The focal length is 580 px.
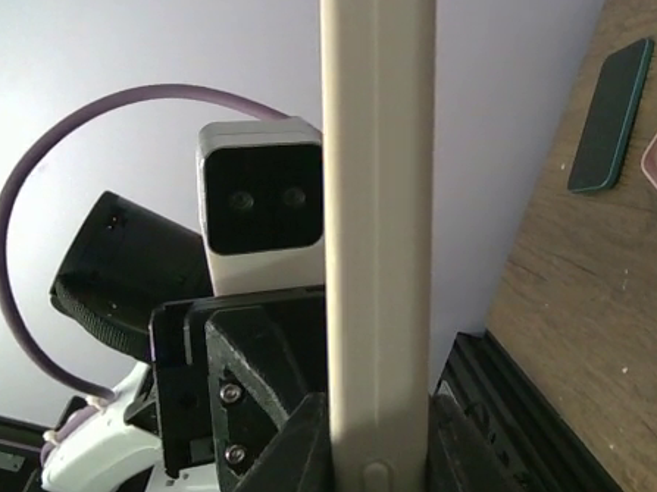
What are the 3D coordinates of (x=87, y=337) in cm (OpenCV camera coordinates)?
(-29.7, 11.2, 73.3)

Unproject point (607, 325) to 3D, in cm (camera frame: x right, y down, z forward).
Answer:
(22.4, 6.4, 44.6)

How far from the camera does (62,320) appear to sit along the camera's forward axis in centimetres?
72.7

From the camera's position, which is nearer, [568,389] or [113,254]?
[113,254]

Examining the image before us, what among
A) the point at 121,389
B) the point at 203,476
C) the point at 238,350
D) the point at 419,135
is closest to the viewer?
the point at 419,135

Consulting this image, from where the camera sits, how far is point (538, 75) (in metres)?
0.691

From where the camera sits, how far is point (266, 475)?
6.7 cm

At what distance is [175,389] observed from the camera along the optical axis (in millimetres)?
216

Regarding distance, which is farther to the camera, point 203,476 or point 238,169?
point 203,476

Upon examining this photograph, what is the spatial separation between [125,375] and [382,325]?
2.433ft

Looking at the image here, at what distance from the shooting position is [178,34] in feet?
2.147

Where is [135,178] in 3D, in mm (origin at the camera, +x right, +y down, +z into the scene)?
(-225, -80, 686)

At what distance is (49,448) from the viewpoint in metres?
0.482

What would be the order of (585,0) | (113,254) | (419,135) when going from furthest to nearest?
(585,0) > (113,254) > (419,135)

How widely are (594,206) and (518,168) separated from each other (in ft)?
0.691

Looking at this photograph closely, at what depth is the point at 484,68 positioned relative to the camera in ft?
2.260

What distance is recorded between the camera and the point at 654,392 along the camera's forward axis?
37.5 cm

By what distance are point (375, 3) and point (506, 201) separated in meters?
0.706

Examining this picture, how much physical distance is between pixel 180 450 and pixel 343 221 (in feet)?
0.599

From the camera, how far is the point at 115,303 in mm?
275

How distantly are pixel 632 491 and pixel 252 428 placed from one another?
307mm

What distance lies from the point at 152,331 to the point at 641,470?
0.333m

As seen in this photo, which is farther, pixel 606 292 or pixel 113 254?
pixel 606 292
